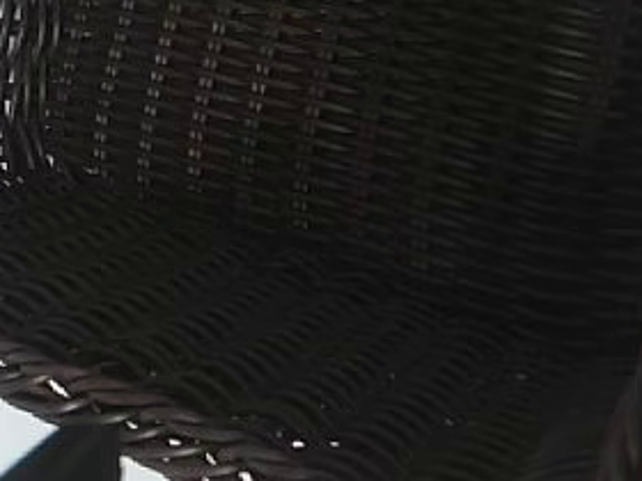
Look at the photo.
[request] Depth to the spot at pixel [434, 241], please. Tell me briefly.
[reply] Roughly 33.3 centimetres.
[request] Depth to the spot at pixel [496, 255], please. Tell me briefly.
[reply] Roughly 32.5 centimetres.
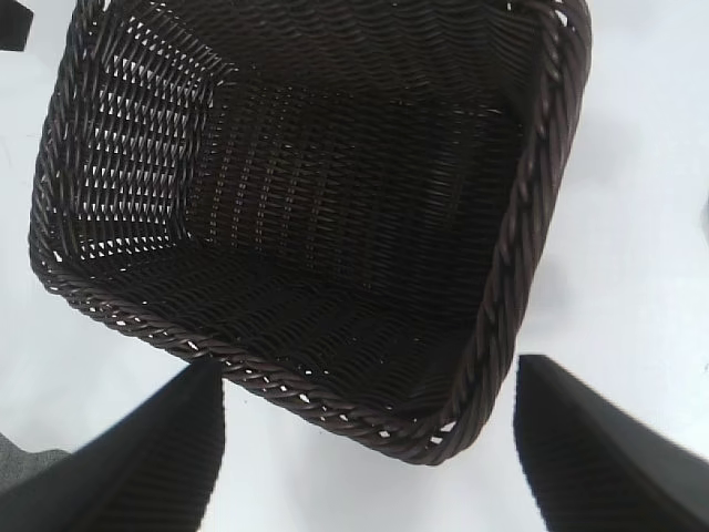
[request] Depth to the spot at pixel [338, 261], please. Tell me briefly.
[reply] Roughly 34.4 centimetres.
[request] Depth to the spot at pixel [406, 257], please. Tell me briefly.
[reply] Roughly 32.7 centimetres.
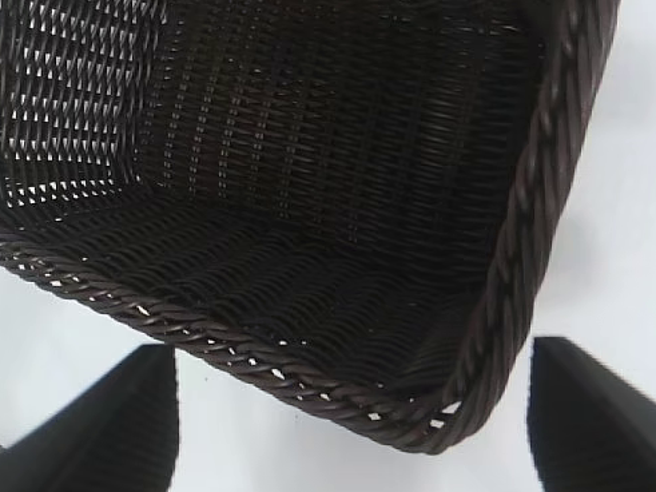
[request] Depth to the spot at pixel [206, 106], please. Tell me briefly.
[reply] Roughly 37.9 centimetres.
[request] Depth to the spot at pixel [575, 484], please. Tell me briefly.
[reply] Roughly 10.3 centimetres.
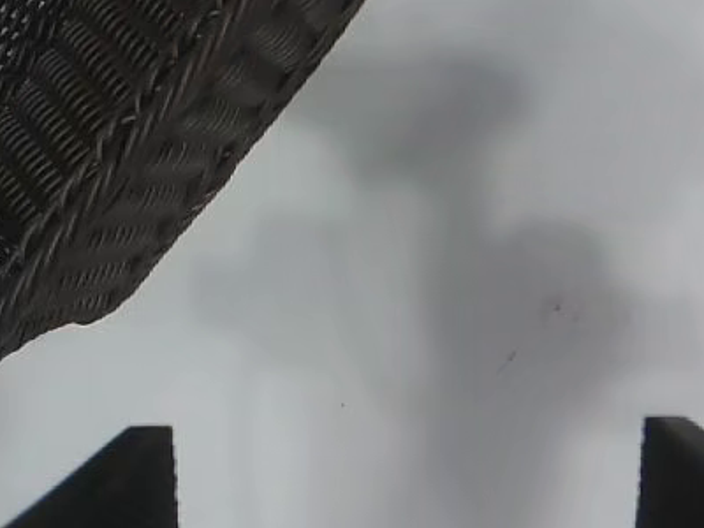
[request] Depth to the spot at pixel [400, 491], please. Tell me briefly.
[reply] Roughly 32.3 centimetres.
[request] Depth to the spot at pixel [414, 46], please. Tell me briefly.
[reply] Roughly 34.8 centimetres.
